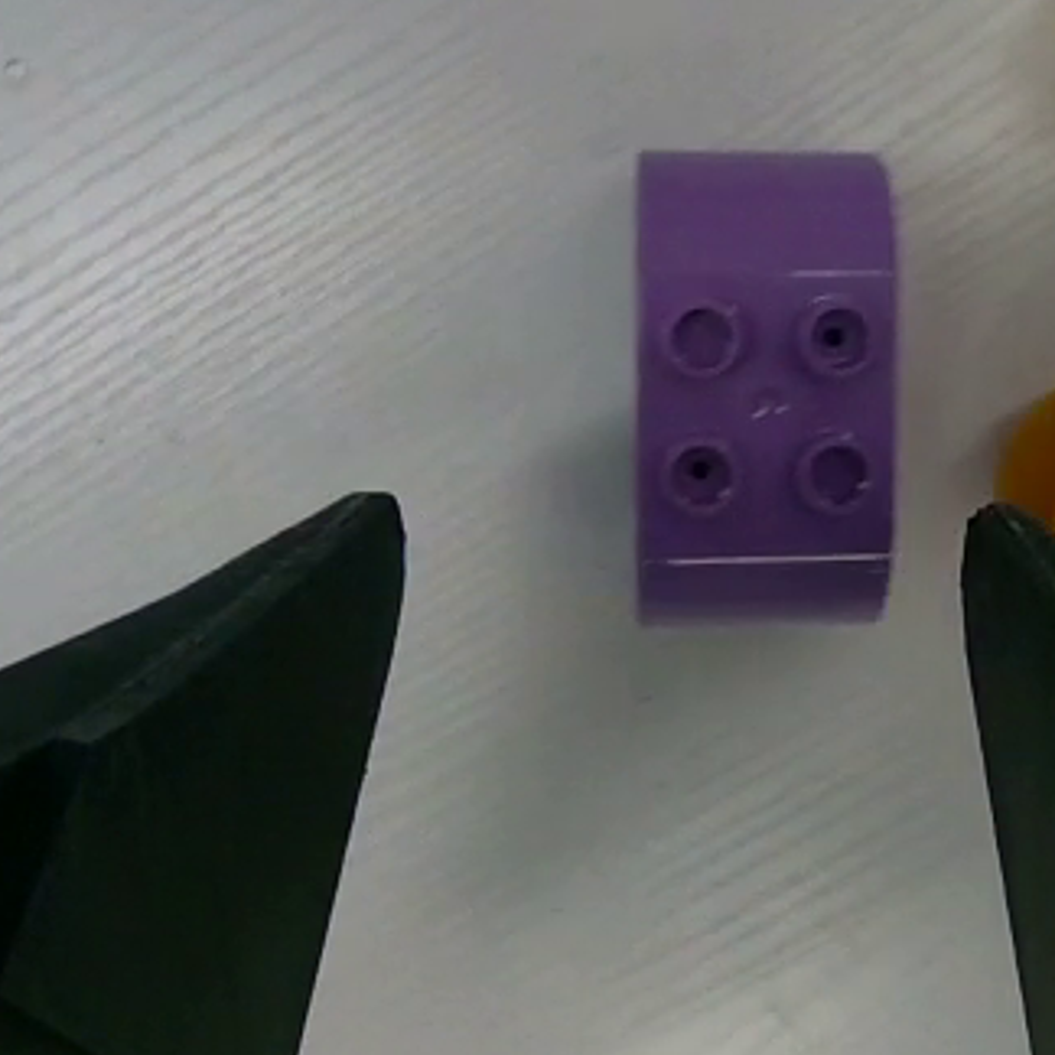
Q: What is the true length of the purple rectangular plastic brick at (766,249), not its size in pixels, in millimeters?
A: 57 mm
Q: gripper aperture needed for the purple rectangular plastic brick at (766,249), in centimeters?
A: 3 cm
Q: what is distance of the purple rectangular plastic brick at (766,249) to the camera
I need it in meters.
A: 0.15 m
